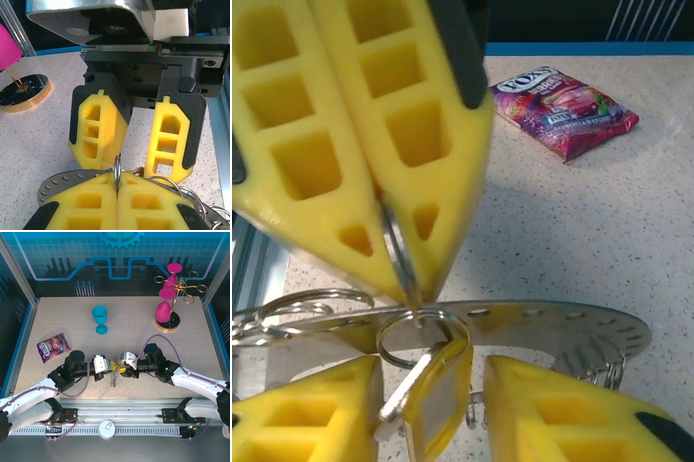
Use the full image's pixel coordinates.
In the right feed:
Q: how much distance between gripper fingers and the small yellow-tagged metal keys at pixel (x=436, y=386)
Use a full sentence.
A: From the fingertips, the distance to the small yellow-tagged metal keys at pixel (x=436, y=386) comes to 0.6 cm.
